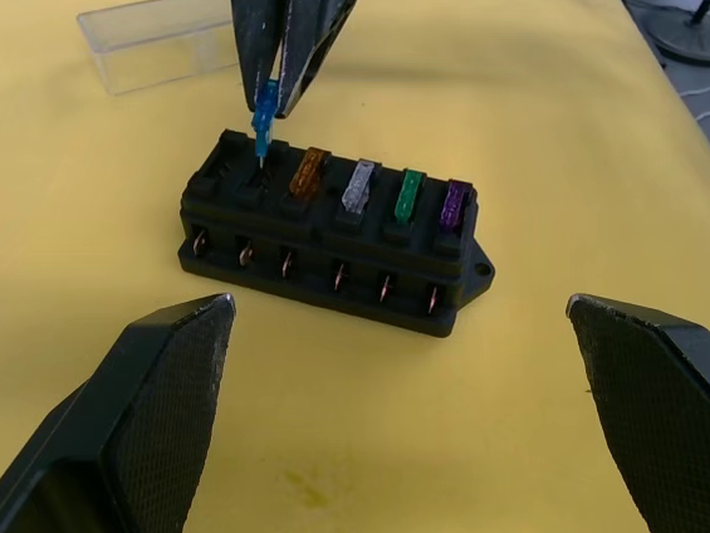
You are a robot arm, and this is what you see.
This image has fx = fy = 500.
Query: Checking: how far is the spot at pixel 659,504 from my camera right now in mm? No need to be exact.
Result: 72 millimetres
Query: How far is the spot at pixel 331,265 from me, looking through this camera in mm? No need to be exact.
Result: 156 millimetres
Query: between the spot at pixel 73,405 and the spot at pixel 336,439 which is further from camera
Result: The spot at pixel 336,439
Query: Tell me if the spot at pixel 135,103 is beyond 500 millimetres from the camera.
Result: Nope
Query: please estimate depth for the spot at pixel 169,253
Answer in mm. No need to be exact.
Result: 174 millimetres
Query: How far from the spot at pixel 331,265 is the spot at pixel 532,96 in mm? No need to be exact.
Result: 165 millimetres
